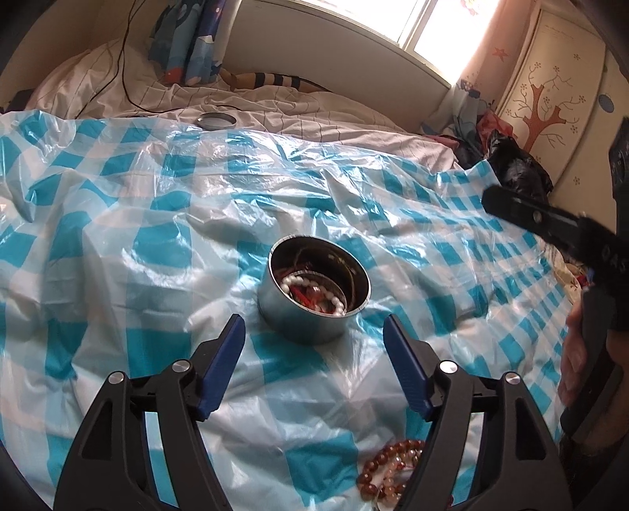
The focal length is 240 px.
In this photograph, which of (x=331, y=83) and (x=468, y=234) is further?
(x=331, y=83)

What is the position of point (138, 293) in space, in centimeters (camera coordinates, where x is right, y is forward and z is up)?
(-13.3, 14.9, -2.8)

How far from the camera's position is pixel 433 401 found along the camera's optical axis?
0.063 metres

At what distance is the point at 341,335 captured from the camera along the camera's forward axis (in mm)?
225

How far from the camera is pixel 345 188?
421 mm

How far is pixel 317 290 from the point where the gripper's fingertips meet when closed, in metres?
0.114

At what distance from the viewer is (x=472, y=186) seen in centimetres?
73.2

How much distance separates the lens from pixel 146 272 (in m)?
0.159

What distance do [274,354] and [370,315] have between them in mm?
119

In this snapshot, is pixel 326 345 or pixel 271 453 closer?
pixel 271 453

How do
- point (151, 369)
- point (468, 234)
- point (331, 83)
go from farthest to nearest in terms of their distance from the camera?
point (331, 83) → point (468, 234) → point (151, 369)

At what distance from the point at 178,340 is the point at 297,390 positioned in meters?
0.099

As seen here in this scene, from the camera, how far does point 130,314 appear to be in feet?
0.461

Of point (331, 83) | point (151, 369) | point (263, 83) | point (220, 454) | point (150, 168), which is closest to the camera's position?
point (220, 454)

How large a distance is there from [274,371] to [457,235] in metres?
0.467

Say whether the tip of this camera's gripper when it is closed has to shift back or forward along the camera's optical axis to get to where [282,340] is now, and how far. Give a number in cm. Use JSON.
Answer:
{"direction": "forward", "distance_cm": 7.1}

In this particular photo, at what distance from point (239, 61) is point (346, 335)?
977 mm

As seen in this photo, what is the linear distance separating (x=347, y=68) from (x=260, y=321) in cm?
108.0

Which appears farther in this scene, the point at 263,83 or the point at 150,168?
the point at 263,83

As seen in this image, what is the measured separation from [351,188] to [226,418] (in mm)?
395

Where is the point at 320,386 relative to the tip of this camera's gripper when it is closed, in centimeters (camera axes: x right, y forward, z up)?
(0.6, 3.9, -6.7)

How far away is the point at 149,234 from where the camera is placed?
0.614 feet

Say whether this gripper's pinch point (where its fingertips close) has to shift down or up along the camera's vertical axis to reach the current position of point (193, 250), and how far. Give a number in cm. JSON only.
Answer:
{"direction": "up", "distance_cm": 3.9}

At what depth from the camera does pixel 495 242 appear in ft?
1.820

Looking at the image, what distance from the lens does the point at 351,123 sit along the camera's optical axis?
779 millimetres

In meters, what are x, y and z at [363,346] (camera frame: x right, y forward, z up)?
(0.049, 0.216, -0.086)

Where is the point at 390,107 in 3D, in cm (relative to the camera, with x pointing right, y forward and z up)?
(39.3, 100.3, 74.0)
